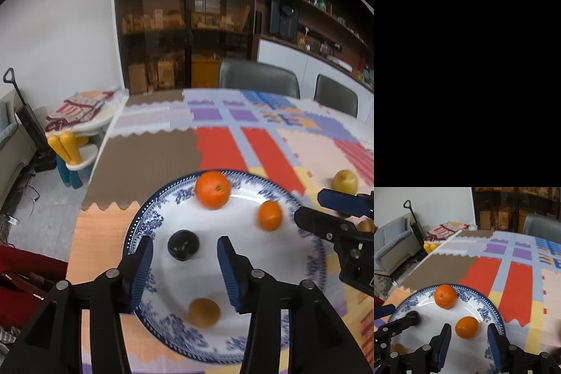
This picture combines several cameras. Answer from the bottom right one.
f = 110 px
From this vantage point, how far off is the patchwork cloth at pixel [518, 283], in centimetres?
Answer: 22.5 centimetres.
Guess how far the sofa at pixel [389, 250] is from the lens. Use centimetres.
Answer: 131.6 centimetres.
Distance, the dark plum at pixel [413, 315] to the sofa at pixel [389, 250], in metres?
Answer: 1.637 metres.
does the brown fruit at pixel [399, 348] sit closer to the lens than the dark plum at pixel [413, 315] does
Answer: Yep.
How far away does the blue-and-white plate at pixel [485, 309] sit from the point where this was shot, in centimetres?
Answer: 17.7 centimetres.
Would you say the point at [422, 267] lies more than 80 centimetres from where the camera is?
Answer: Nope.
